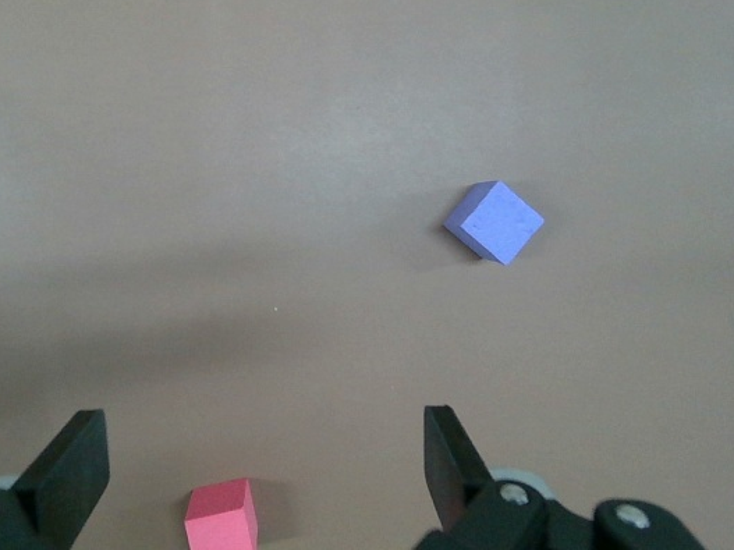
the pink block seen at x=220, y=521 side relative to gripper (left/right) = Left.
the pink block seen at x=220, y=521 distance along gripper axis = 33 centimetres.
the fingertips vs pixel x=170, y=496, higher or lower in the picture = Higher.
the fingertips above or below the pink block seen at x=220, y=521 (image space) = Above.
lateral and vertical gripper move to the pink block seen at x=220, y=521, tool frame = 7 centimetres to the left; 28 centimetres down.
